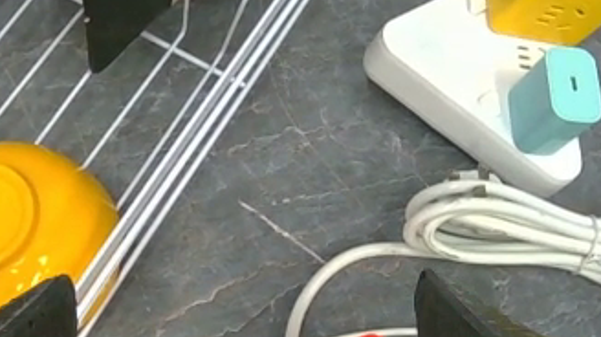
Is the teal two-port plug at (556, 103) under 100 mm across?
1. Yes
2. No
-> 1. Yes
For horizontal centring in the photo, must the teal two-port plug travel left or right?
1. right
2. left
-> 2. left
